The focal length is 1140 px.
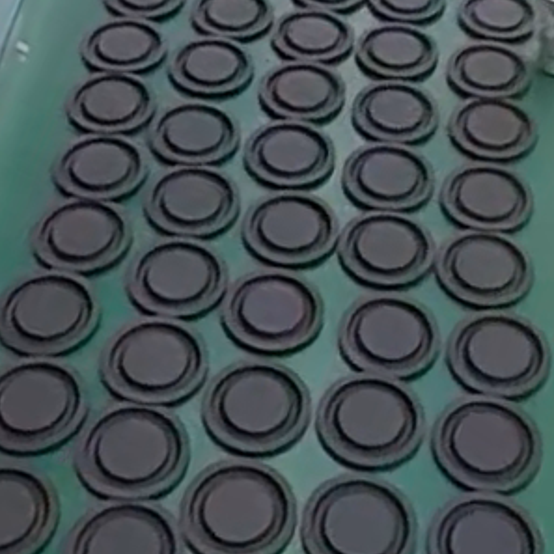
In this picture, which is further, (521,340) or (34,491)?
(521,340)

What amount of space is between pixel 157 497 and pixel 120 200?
0.533ft

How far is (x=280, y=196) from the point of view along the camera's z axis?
1.879 ft

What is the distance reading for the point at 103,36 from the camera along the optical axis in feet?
2.09

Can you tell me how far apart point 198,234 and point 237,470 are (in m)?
0.13

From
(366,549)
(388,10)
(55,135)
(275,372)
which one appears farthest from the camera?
(388,10)

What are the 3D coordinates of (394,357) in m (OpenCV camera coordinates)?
(0.054, 0.037, 0.516)

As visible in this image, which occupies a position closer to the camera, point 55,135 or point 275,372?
point 275,372

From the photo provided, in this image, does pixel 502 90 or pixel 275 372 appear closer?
pixel 275 372

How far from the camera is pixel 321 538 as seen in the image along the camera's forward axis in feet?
1.51

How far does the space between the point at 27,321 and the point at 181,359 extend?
0.242ft

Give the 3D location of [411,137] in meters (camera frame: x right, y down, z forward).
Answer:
(0.071, -0.074, 0.600)

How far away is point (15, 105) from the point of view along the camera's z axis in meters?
0.61

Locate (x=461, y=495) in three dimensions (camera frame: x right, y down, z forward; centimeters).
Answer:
(7.7, 9.1, 47.4)

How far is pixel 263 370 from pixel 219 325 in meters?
0.03

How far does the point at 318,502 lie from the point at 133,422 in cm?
8.7

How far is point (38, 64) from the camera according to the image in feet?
2.06

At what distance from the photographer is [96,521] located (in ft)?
1.53

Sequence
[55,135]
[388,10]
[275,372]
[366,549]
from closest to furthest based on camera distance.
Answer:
[366,549], [275,372], [55,135], [388,10]

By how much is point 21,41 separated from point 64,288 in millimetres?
172

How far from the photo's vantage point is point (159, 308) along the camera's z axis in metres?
0.53

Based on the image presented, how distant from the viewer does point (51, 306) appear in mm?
532

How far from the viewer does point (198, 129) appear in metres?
0.60
